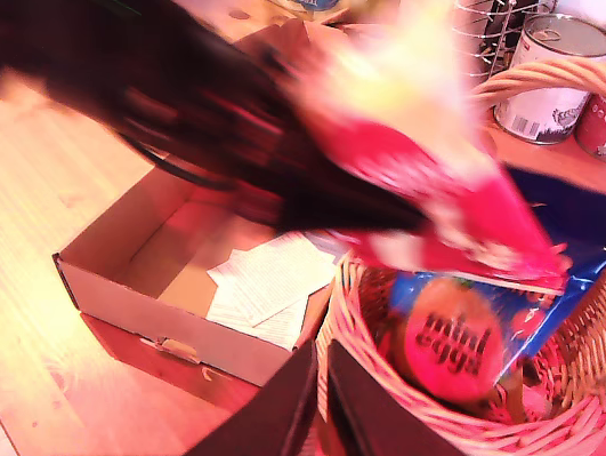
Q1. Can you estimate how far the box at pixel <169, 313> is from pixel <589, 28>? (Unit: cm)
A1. 56.4 cm.

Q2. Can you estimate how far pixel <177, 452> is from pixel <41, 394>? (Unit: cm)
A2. 11.1 cm.

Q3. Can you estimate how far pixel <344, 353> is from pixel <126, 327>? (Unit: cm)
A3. 32.7 cm.

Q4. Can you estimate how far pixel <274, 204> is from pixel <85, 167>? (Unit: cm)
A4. 38.5 cm.

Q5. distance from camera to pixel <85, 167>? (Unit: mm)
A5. 557 mm.

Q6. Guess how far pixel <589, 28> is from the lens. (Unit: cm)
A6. 59.8 cm.

